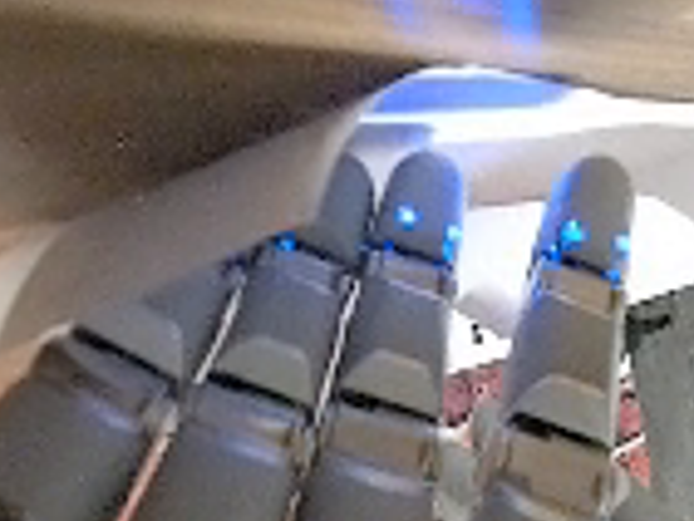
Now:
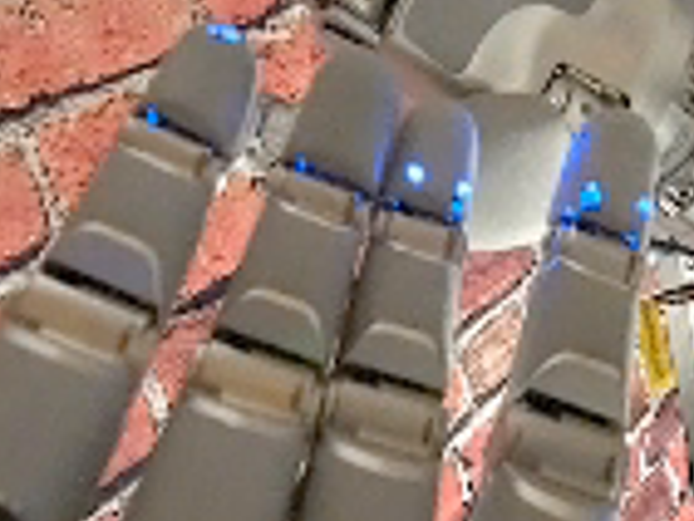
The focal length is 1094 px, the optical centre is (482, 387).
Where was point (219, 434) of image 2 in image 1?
moved
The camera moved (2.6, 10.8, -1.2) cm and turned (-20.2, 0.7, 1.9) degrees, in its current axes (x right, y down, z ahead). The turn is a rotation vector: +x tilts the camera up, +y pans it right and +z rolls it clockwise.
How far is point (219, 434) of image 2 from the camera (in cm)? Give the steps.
Match in image 1: it moved, so can't triangulate
Depth by eye ≈ 11.0 cm
